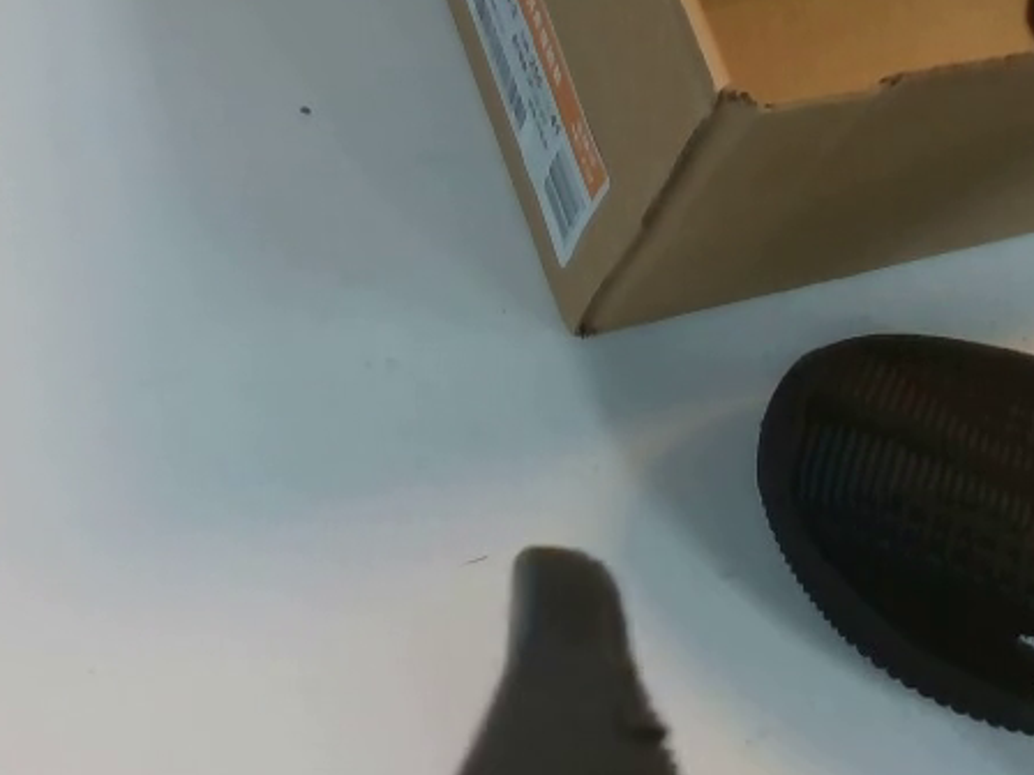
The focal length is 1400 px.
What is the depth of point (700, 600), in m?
0.37
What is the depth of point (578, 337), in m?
0.39
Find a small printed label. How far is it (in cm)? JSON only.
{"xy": [518, 33], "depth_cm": 37.3}
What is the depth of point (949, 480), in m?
0.34
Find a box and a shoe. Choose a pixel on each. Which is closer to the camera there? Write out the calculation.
Box: at (834, 111), depth ≈ 27.3 cm
Shoe: at (938, 471), depth ≈ 33.7 cm
Comparison: 27.3 < 33.7
Closer to the camera: box
